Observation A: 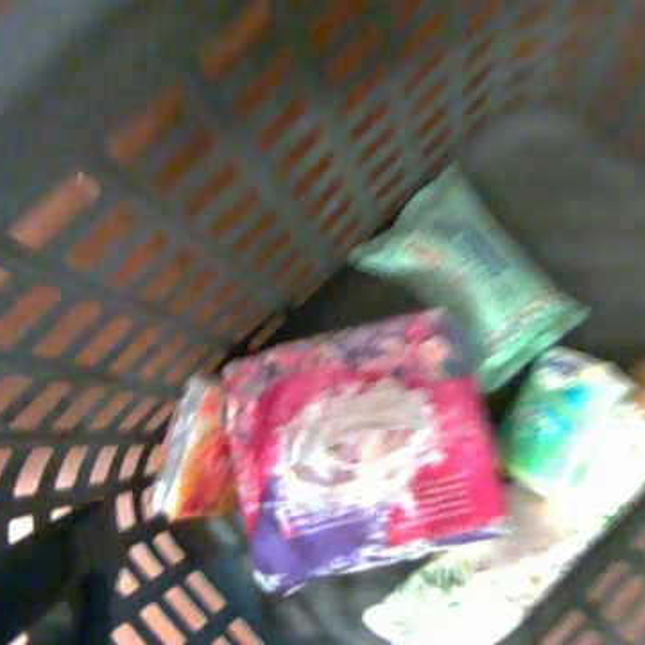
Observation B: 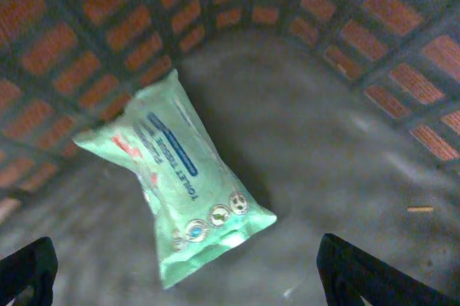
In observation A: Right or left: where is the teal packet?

right

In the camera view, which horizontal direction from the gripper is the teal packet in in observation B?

left

